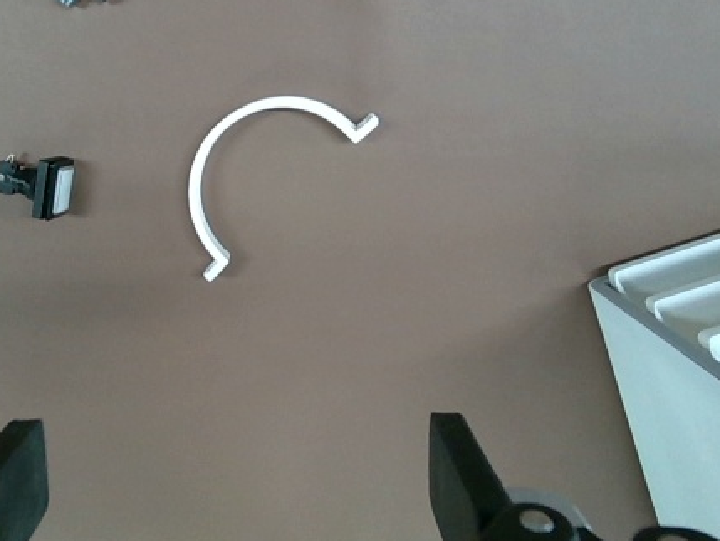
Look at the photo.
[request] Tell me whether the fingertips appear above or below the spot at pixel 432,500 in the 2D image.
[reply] In the 2D image, the fingertips are above the spot at pixel 432,500.
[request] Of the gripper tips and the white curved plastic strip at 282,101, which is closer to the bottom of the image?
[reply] The gripper tips are nearer the bottom of the image than the white curved plastic strip at 282,101.
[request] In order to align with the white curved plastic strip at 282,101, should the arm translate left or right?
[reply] Hmm, right.
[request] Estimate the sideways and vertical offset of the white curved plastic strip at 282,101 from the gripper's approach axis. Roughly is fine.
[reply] The gripper should go 1 centimetre right and 10 centimetres up.
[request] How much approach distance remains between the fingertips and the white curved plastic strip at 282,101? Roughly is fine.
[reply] Around 39 centimetres to go.
